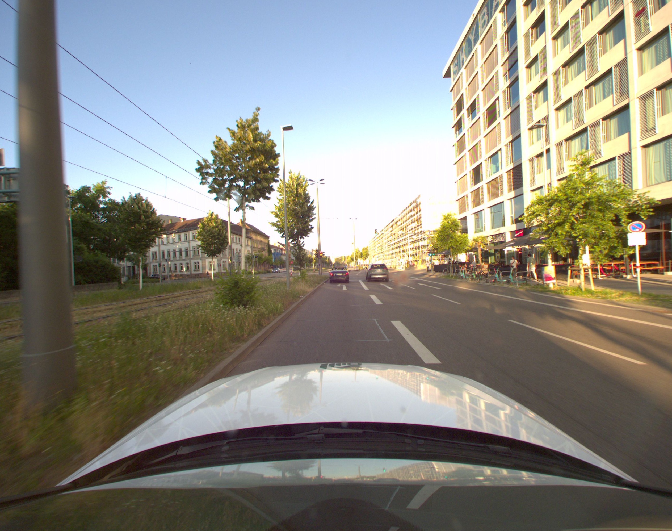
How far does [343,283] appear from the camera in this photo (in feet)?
70.4

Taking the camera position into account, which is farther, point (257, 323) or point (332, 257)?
point (332, 257)

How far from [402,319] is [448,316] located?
1432 millimetres

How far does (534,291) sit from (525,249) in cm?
1664

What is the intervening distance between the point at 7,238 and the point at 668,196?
43596 mm

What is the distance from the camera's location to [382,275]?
70.6 ft

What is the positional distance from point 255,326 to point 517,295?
39.8 feet

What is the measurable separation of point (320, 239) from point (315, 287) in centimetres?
1784

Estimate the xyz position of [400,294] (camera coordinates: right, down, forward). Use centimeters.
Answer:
(323, 145, 1296)

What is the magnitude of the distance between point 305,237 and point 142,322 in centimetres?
1304

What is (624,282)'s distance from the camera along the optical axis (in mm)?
13221

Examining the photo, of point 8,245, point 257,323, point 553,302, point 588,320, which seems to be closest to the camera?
point 257,323

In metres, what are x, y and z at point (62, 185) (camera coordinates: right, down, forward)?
(-2.80, -0.81, 2.65)

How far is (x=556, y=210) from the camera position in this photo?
10.8 metres

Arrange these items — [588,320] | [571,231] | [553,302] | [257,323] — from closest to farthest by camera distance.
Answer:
[257,323] → [588,320] → [553,302] → [571,231]

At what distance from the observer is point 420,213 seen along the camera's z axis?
78710mm

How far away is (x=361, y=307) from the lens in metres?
9.30

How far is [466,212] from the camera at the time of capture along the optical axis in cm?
3995

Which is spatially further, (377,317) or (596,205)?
(596,205)

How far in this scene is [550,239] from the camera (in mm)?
12403

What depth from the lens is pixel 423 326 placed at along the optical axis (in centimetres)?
619

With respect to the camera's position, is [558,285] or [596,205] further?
[558,285]

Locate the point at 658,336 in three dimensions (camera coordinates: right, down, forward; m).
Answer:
(6.39, 1.40, 5.08)
